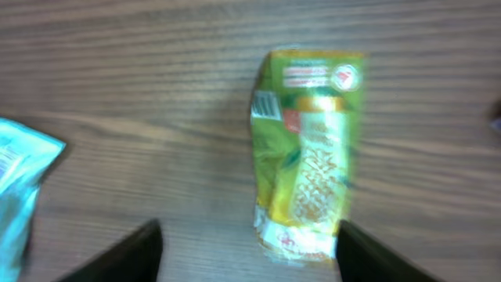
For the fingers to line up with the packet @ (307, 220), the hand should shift 0.031 meters right.
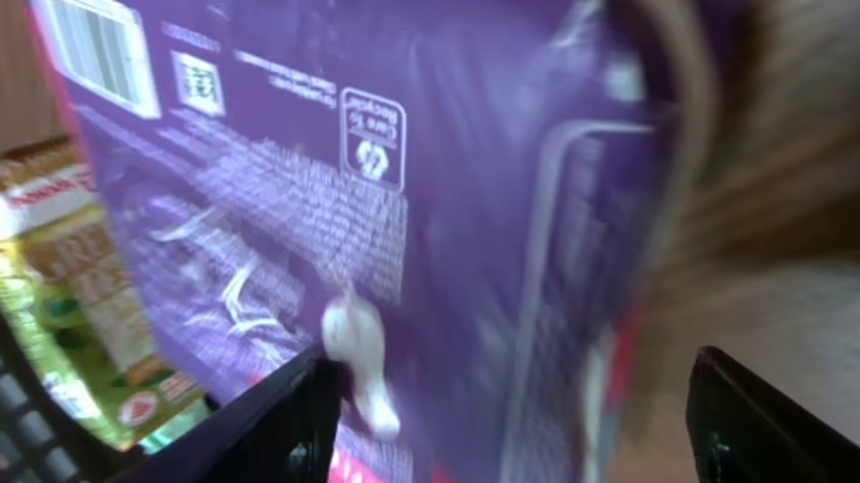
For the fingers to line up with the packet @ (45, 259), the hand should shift 0.186 meters left.
